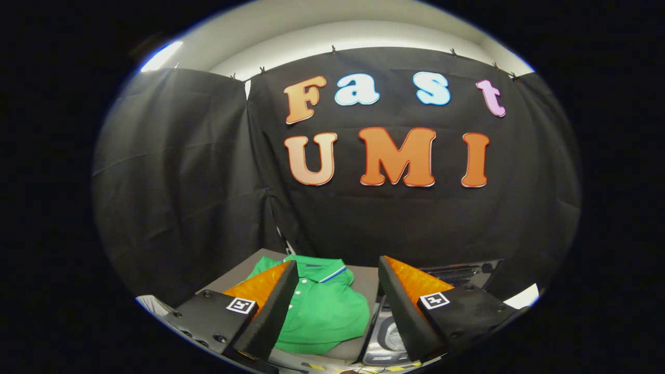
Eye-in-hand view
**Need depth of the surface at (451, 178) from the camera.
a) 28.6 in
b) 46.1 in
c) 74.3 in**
a) 28.6 in

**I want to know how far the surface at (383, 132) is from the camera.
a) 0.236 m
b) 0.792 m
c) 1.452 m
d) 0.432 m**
b) 0.792 m

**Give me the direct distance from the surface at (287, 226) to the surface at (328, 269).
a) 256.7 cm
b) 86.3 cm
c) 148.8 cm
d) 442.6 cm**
b) 86.3 cm

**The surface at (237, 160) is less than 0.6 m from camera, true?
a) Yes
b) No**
b) No

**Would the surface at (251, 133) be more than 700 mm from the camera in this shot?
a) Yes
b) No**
a) Yes

